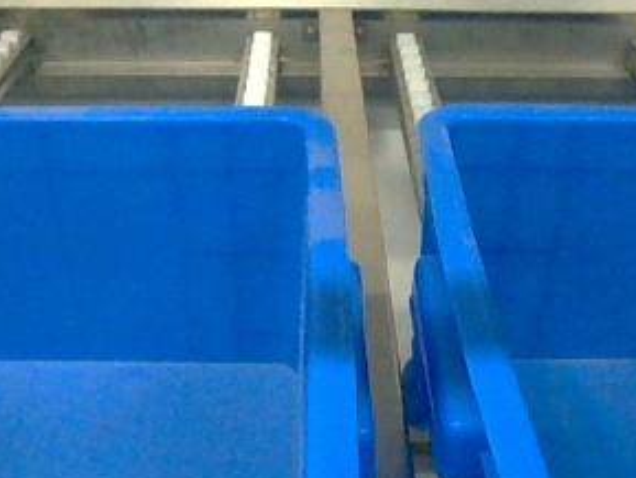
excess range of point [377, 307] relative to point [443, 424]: 245 mm
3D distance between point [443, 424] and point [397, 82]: 713 mm
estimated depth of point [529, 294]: 492 mm
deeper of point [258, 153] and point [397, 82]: Point [397, 82]
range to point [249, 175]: 449 mm
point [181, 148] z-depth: 443 mm
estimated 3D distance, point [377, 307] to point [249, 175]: 133 mm
